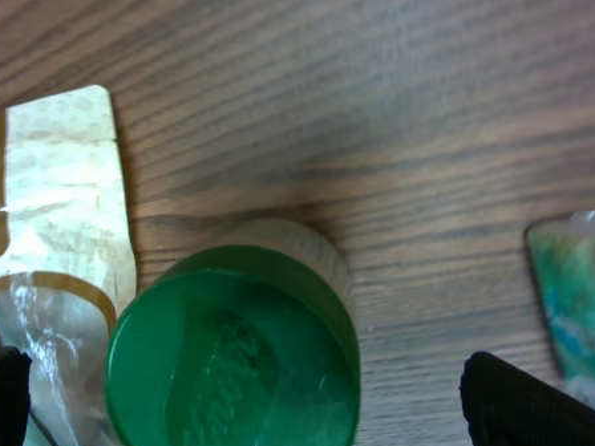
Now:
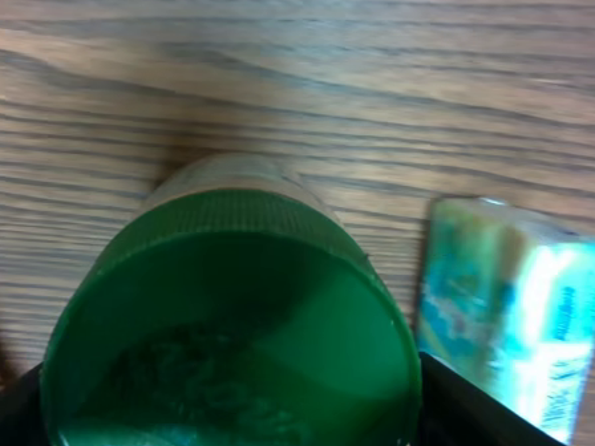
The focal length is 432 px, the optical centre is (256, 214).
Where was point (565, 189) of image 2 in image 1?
out of view
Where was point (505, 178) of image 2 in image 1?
[593, 189]
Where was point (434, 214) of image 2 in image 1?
[529, 242]
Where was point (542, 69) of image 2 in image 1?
[588, 86]
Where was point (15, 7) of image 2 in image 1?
[156, 185]
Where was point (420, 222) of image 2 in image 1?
[520, 251]
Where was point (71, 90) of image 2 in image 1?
[204, 229]
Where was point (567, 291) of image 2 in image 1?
out of view
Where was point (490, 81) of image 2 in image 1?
[540, 113]
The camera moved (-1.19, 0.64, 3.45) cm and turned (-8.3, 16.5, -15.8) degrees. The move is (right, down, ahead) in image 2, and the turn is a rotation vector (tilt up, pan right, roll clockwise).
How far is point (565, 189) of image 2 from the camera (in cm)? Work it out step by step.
In image 1: out of view, so can't triangulate
Depth ≈ 15.6 cm
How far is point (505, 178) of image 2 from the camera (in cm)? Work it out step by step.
In image 1: (593, 189)
Lens distortion: small
Without the rotation = (593, 189) rotated by (8.3, -16.5, 15.8) degrees = (431, 199)
Shift in x = 431 - 505 = -74 px
Pixels from centre = 431 - 256 = 175 px
Depth = (focal length · move right - pixels from centre · move ahead) / shift = (432 · (-1.19) - 175 · 3.45) / (-74) = (-514.08 - 603.75) / (-74) = -1117.83 / (-74) = 15.1 cm
